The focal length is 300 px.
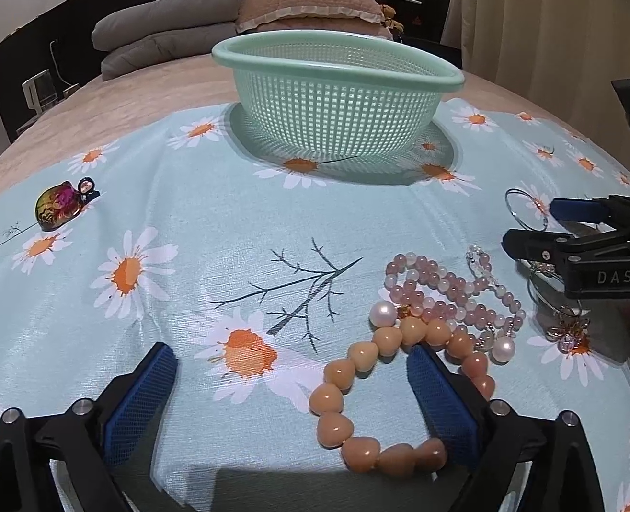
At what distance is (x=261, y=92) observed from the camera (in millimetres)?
167

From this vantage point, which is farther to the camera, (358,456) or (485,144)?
(485,144)

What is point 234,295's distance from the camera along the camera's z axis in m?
0.122

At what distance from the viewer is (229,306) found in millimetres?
119

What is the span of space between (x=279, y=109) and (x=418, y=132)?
105mm

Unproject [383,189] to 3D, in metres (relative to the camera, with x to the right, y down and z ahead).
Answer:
(0.044, -0.042, 0.182)

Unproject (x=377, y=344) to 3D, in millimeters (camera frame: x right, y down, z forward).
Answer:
(24, 34, 108)

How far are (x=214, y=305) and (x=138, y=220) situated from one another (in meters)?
0.080

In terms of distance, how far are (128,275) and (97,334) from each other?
0.034 m

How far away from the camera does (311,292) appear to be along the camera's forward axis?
12.7 cm

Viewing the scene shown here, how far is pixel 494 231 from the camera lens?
163mm

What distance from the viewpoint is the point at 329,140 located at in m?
0.189

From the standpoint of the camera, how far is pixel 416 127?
0.193 m

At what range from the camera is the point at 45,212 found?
0.153 meters

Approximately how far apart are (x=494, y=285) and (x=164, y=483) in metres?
0.170

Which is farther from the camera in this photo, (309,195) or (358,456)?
(309,195)

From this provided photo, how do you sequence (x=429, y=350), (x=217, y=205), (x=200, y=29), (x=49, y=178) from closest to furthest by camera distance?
(x=429, y=350) → (x=217, y=205) → (x=49, y=178) → (x=200, y=29)

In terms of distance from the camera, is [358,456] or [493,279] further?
[493,279]

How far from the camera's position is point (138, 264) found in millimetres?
128

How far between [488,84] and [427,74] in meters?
0.604

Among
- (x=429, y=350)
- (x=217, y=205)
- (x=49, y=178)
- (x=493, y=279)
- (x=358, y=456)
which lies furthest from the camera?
(x=49, y=178)

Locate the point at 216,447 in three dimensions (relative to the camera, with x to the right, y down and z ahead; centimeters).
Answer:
(-3.1, 6.2, 7.7)

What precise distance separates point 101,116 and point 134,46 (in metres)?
0.833
